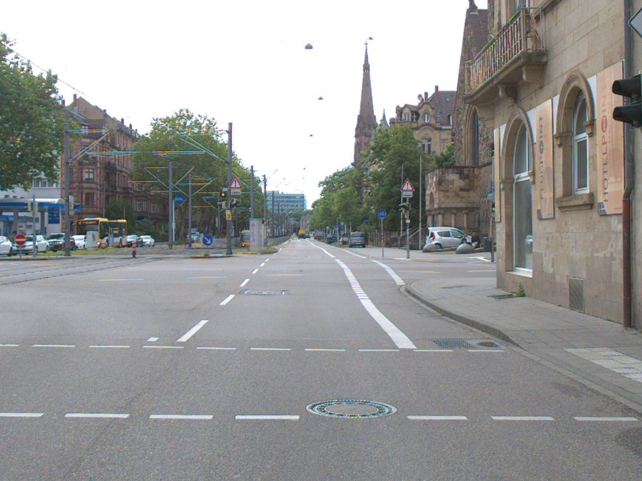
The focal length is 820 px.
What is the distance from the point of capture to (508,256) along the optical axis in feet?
64.3

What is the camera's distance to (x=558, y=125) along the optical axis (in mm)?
15377

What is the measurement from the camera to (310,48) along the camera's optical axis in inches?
1390

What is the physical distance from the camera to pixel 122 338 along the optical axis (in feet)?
37.7

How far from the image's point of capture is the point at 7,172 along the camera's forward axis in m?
73.1

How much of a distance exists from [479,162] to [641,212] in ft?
195

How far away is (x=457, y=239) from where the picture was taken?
206 feet

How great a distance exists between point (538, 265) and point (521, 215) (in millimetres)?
2885

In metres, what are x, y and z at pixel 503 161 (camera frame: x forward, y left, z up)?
(19.65, -4.39, 1.82)

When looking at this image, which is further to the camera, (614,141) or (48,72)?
(48,72)

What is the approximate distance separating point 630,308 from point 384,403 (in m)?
6.33

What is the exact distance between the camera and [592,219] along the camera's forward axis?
45.4 feet

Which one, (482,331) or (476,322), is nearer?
(482,331)

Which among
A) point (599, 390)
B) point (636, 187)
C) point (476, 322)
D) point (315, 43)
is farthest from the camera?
point (315, 43)

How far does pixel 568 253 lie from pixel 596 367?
19.8ft

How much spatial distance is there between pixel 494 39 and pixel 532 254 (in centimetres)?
477

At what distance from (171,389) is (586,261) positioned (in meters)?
8.80

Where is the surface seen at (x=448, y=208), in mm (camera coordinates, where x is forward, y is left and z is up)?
(70590, -11008, 2657)

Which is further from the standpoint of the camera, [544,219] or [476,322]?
[544,219]

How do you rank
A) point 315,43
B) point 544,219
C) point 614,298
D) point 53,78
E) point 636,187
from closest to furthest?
point 636,187
point 614,298
point 544,219
point 315,43
point 53,78

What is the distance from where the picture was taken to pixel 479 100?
68.1ft

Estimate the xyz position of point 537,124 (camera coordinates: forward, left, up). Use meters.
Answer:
(16.75, -4.44, 2.27)

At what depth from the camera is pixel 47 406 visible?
695 centimetres
